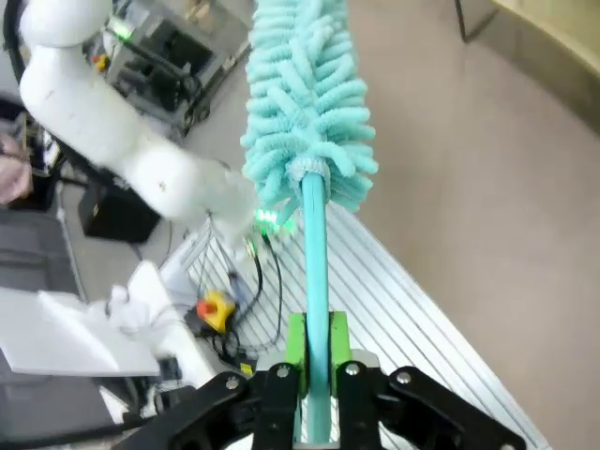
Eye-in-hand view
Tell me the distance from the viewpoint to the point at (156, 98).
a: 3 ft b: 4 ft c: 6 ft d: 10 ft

c: 6 ft

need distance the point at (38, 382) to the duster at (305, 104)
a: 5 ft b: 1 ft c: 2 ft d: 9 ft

d: 9 ft

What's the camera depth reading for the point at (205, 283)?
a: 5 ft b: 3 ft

b: 3 ft

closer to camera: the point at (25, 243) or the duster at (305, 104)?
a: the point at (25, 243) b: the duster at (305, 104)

b: the duster at (305, 104)

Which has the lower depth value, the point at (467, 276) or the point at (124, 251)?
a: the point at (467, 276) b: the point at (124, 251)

a: the point at (467, 276)

